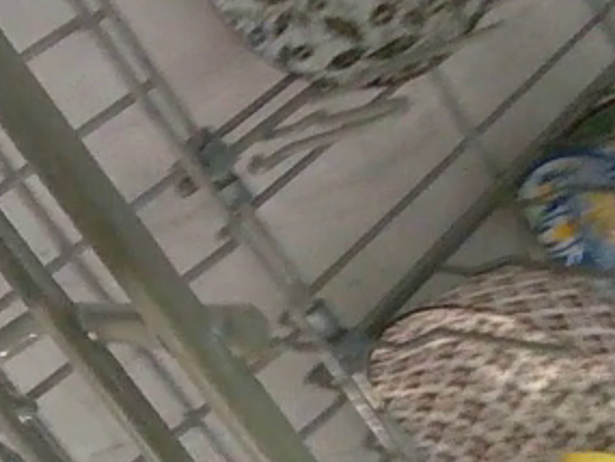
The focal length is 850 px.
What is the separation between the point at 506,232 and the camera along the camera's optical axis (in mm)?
406

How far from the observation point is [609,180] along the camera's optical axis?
1.106 ft

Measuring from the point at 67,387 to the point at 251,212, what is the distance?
0.324ft

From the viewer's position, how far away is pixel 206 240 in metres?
0.335

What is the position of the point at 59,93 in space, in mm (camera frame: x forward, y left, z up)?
(307, 92, 51)

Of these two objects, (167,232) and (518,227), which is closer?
(167,232)

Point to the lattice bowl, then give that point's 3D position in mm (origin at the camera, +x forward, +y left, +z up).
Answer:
(527, 383), at (299, -74, -51)

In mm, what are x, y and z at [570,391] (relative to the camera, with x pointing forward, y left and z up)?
(297, -88, -54)

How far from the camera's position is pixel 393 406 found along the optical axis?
32.9 cm

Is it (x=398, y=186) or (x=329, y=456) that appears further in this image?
(x=398, y=186)

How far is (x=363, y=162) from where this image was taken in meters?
0.378

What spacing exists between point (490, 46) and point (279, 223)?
0.502 feet

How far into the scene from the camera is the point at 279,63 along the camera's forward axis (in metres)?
0.325

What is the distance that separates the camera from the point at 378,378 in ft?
1.088

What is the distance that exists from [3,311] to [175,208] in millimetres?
76

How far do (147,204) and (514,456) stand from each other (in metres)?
0.161

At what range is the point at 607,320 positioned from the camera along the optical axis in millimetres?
301

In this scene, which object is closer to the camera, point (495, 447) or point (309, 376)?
point (495, 447)
